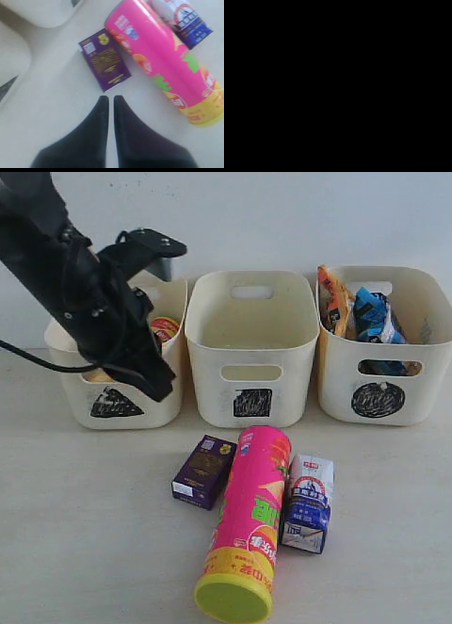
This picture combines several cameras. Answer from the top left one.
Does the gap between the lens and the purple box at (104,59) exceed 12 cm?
yes
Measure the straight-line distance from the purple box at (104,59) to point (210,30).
16.2 cm
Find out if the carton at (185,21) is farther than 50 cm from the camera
no
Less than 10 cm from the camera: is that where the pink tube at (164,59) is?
no
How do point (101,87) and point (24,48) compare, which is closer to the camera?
point (24,48)
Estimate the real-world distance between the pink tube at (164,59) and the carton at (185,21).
6.9 cm
